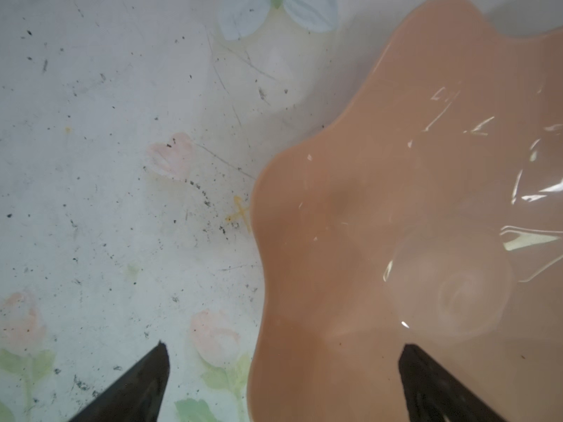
Input: camera to the peach dish at [429, 183] distance pls
In inches, please.
Output: 5.9in
Input: How far do you reckon the point at [45, 108] is from the point at [67, 81] in inches?
Output: 1.0in
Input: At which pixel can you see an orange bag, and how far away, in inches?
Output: not found
